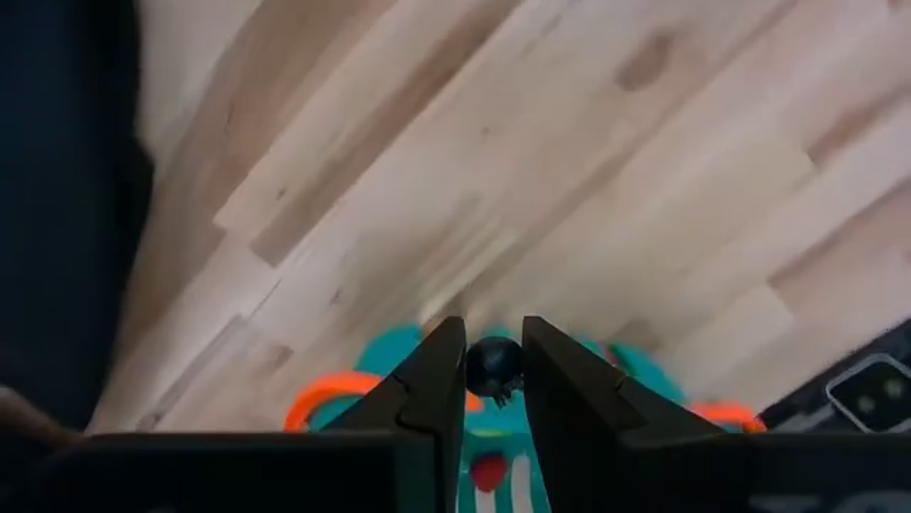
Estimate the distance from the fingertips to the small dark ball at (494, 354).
0.4 cm

